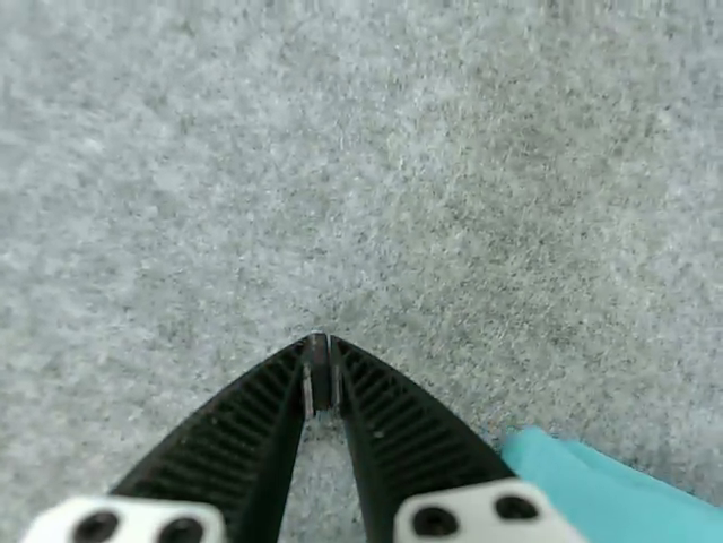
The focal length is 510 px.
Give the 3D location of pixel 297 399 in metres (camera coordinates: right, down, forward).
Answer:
(-0.011, 0.029, 0.112)

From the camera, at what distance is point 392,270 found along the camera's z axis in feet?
0.443

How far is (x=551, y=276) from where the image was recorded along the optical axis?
0.473ft

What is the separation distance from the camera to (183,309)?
0.133 metres

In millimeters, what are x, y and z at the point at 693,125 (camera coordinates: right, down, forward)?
(102, -41, 153)

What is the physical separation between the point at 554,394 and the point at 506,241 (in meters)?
0.045

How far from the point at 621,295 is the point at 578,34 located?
75 millimetres

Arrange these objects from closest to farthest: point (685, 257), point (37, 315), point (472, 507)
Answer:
point (472, 507), point (37, 315), point (685, 257)

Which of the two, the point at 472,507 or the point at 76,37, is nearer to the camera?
the point at 472,507

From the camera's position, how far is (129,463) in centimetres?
12.6

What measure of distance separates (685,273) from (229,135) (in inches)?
5.39

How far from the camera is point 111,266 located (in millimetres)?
132

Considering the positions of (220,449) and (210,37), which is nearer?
(220,449)

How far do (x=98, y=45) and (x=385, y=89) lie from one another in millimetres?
76

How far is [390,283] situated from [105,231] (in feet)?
0.245

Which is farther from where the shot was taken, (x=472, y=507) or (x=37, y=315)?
(x=37, y=315)

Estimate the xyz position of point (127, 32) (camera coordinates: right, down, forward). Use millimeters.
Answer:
(-58, -60, 135)

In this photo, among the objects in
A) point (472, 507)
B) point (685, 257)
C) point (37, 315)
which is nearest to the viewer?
point (472, 507)

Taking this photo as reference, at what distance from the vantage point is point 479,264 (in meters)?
0.140

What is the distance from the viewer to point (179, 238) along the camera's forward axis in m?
0.134

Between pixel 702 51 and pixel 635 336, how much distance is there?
8.8 cm

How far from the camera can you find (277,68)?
13.5 centimetres

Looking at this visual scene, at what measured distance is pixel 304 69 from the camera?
0.443ft
